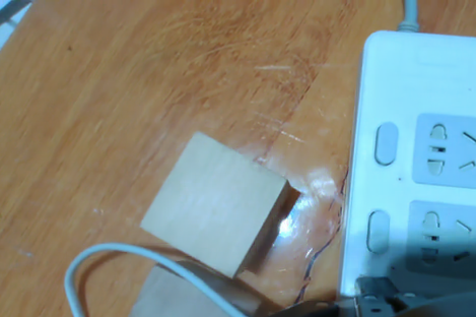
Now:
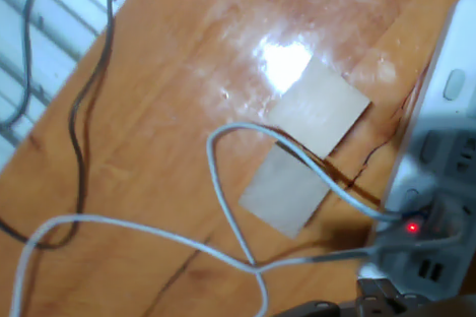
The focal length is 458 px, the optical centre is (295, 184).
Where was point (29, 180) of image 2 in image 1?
out of view
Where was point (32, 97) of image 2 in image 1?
out of view
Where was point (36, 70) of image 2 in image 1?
out of view
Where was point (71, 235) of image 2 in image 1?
out of view
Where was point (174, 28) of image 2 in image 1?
[25, 136]
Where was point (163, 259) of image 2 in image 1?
out of view
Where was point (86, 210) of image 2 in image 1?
out of view
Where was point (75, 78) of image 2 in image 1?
out of view
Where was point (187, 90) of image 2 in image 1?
[46, 214]
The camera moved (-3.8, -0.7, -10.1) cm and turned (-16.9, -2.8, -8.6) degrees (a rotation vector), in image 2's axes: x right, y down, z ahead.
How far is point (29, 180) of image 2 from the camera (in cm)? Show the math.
Match in image 1: out of view, so can't triangulate
Depth ≈ 37.9 cm
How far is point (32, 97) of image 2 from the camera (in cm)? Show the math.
Match in image 1: out of view, so can't triangulate
Depth ≈ 36.8 cm
